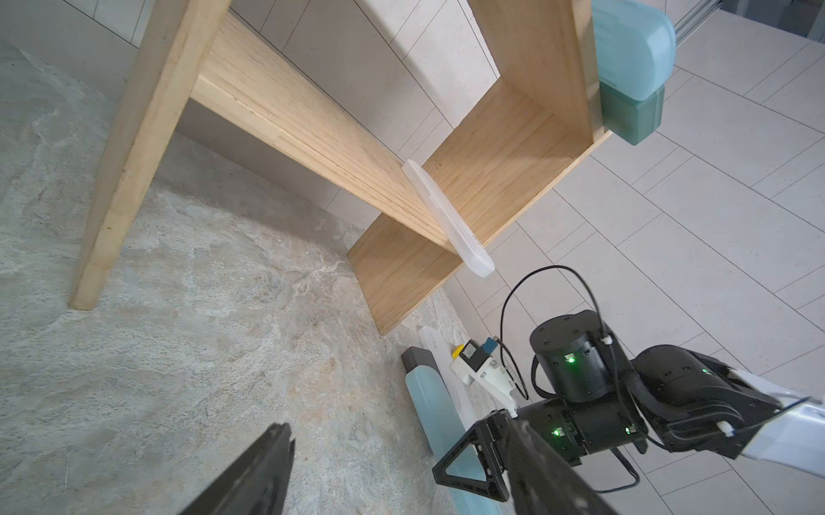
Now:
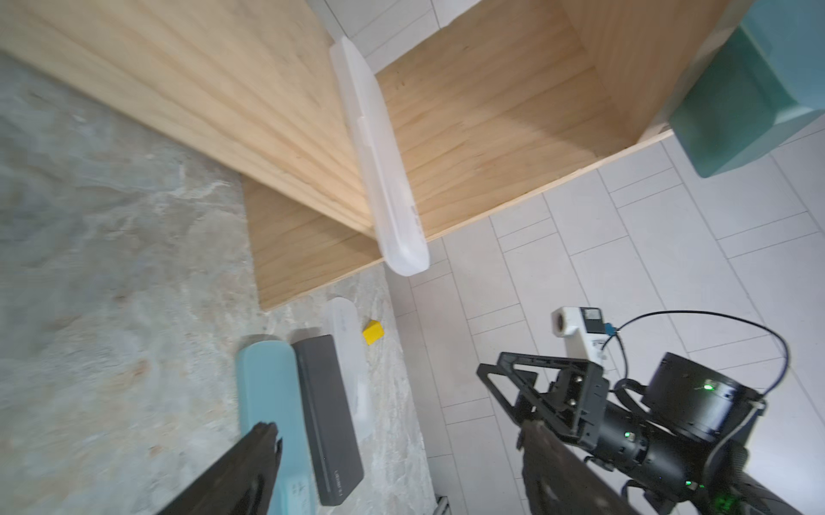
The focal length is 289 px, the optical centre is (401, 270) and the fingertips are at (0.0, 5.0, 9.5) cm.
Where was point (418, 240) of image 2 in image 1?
[481, 249]
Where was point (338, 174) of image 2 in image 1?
[423, 214]
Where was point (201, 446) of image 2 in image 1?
[372, 412]
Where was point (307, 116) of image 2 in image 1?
[403, 192]
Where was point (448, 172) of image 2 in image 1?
[483, 201]
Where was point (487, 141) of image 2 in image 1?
[502, 176]
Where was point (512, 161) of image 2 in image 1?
[522, 180]
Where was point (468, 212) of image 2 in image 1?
[503, 219]
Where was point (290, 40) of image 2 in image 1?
[386, 164]
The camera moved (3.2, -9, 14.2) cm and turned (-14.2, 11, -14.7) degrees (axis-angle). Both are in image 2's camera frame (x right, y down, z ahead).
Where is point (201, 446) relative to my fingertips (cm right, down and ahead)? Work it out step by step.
In image 1: (372, 412)
Lens distortion: small
Without the rotation = (372, 412) rotated by (14.2, -11, 14.7) degrees = (294, 318)
Shift in y = 318 - 446 = -128 px
Pixels from centre = 318 - 270 = 48 px
Depth = (focal length * move down - pixels from centre * move ahead) / shift = (289 * (-9) - 48 * 14.2) / (-128) = (-2601 - 681.6) / (-128) = -3282.6 / (-128) = 25.6 cm
Right of the camera ≈ -17.6 cm
Down from the camera ≈ 14.5 cm
From the fingertips = (right, down, depth) - fingertips = (-17.6, 14.5, 25.6) - (0.0, 5.0, 9.5) = (-17.6, 9.5, 16.1) cm
Would the fingertips close on that exact spot? no
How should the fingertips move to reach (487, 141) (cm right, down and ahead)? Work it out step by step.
In image 1: (502, 176)
Lens distortion: small, but non-square pixels can throw off triangulation
Estimated depth ≈ 27.1 cm
Right of the camera ≈ 8.1 cm
Down from the camera ≈ -11.3 cm
From the fingertips = (right, down, depth) - fingertips = (8.1, -11.3, 27.1) - (0.0, 5.0, 9.5) = (8.1, -16.3, 17.6) cm
Would the fingertips close on that exact spot? no
